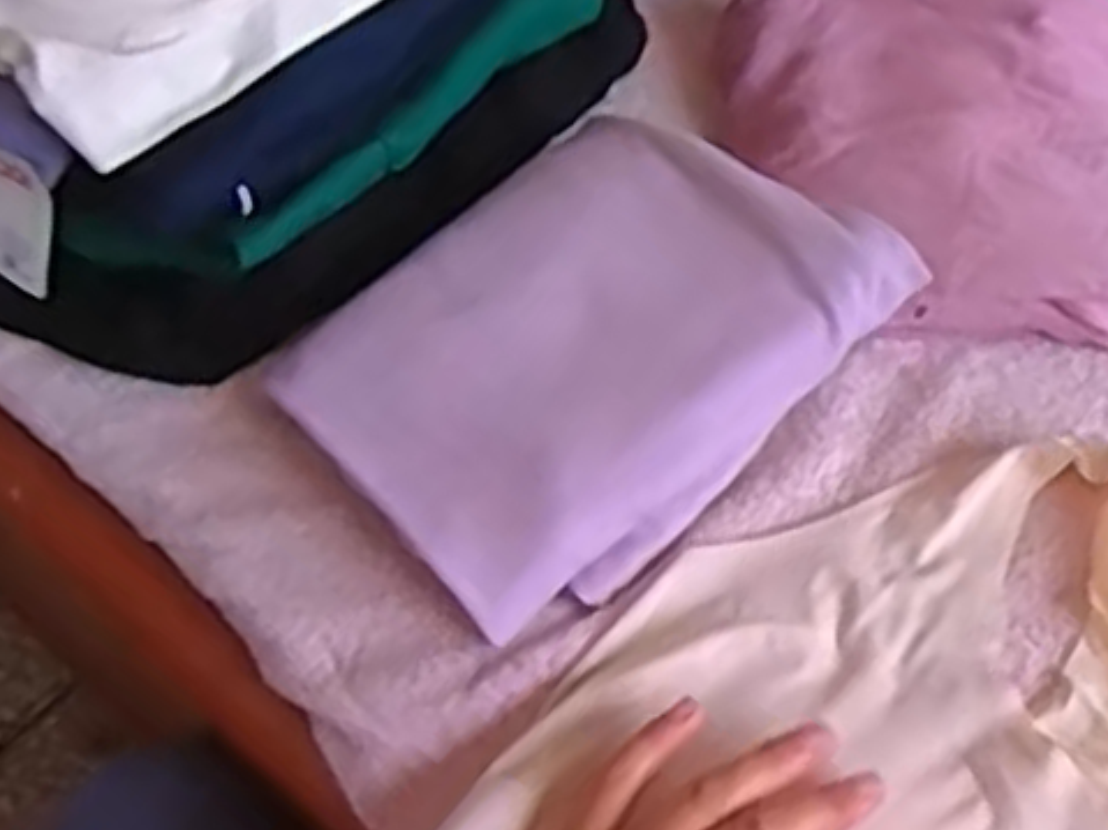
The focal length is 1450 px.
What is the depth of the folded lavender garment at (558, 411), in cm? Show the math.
Opposite edges: (456, 604), (885, 224)
Actual span ≈ 22.6 cm
Apparent span = √((885 − 456)² + (604 − 224)²) = 573 px
Depth = focal length × actual span / apparent span = 1450 × 22.6 / 573 = 57.2 cm
